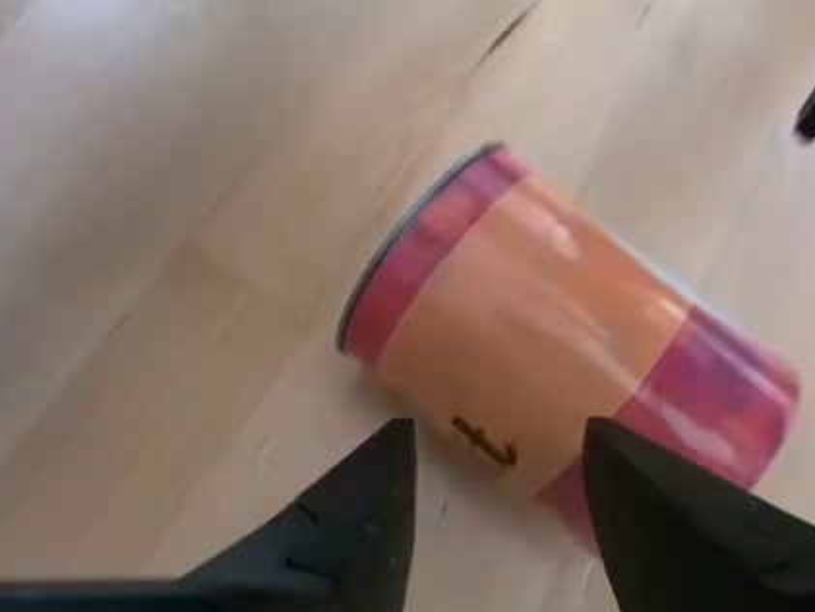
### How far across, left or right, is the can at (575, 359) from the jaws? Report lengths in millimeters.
Right 14 mm.

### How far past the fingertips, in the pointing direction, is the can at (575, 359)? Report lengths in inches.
Roughly 0.7 in.

